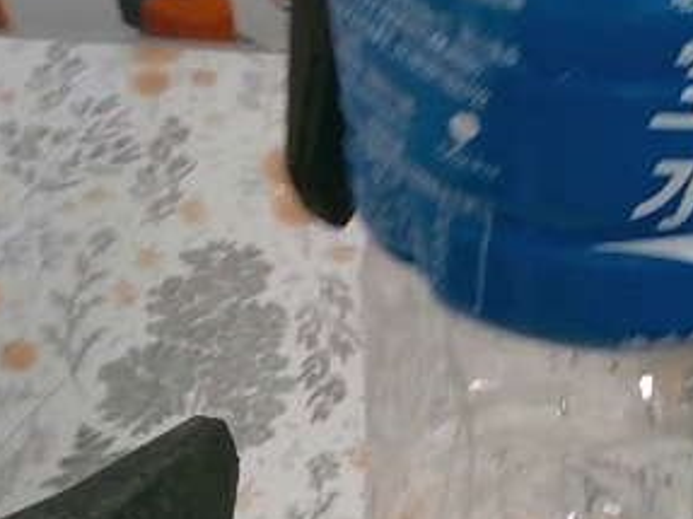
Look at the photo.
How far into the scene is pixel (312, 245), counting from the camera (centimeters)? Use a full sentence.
Along the camera's viewing axis, pixel (312, 245) is 60 cm out.
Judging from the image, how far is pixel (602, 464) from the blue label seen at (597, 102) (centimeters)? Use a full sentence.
distance from pixel (602, 464) to the blue label seen at (597, 102) is roughly 5 cm
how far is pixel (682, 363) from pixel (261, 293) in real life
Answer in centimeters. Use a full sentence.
From pixel (261, 293) to pixel (682, 363) it is 47 cm.
